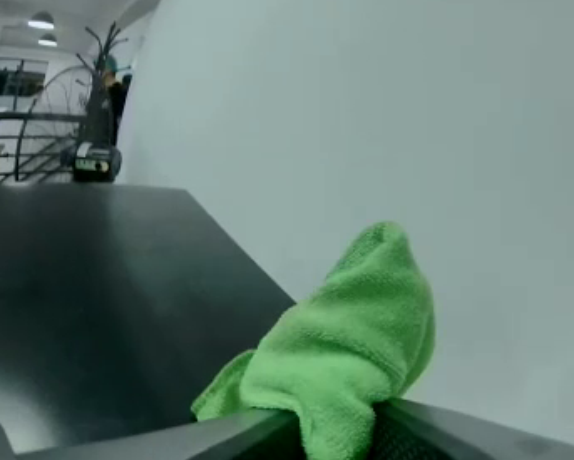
Give me the range from the camera to pixel (226,89). Answer in cm. A rough figure will do.
Answer: Depth: 77 centimeters.
Which is further off, pixel (440,119) or pixel (310,365)?
Answer: Pixel (440,119) is the farther one.
What's the depth to the green cloth at (348,333) (cm)? A rough figure will do.
Answer: The camera is 9 centimeters from the green cloth at (348,333).
I'd like to know which is nearer the camera: pixel (380,439) or pixel (246,109).
Answer: The nearer one is pixel (380,439).
Quick one: depth of pixel (337,199) (cm)? A rough figure will do.
Answer: Close to 49 centimeters.
What is the Euclidean distance between the green cloth at (348,333) and pixel (440,119) (cm)? A rough figure will do.
Answer: I'd say 42 centimeters.
Camera-to-pixel (414,148) range (cm)? A rough figure will do.
Answer: Close to 39 centimeters.
